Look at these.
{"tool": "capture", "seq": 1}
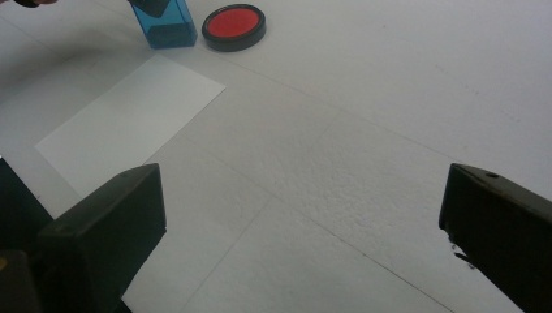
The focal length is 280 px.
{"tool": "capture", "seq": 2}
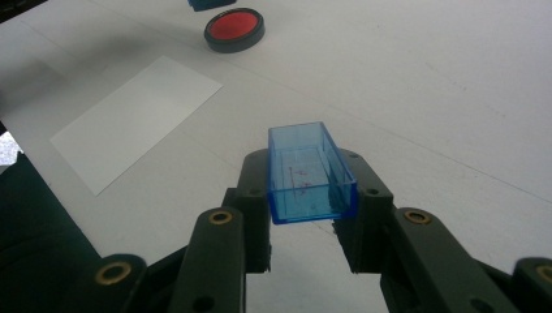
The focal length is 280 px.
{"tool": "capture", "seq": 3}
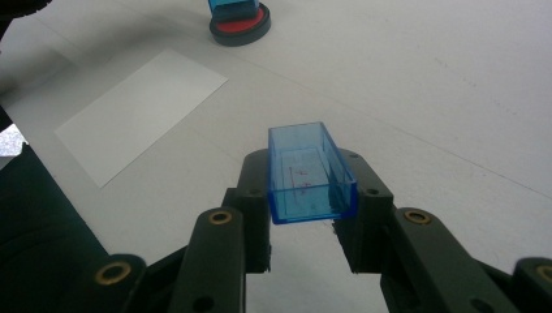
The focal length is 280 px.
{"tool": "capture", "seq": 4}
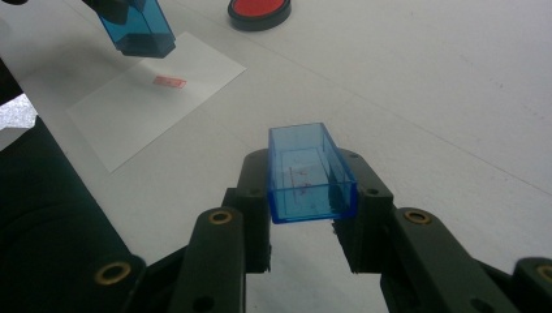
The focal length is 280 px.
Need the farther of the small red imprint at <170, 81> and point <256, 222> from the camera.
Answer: small red imprint at <170, 81>
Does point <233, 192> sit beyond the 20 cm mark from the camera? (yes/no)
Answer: No.
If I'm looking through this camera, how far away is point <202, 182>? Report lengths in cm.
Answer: 20.6
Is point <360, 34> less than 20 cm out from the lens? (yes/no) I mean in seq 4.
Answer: No.
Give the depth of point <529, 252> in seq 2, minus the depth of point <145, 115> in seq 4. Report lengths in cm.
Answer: -10.0
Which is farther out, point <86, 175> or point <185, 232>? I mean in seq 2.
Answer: point <86, 175>
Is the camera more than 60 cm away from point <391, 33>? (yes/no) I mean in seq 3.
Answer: No.
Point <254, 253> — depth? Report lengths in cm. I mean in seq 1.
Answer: 17.6
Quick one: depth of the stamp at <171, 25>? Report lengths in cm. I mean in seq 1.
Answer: 28.6
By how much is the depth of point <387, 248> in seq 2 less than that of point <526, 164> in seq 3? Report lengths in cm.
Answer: 10.5
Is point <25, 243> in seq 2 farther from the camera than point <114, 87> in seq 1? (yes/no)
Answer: No.
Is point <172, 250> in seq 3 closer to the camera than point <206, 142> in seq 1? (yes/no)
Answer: Yes.
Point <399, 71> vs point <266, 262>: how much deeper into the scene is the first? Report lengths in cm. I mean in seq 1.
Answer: 7.4
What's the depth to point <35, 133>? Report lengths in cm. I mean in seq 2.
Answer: 28.4
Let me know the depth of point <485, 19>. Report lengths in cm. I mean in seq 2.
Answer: 26.8
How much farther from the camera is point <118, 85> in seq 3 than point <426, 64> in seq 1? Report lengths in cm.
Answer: 5.3
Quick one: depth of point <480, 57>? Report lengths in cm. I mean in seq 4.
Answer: 23.0
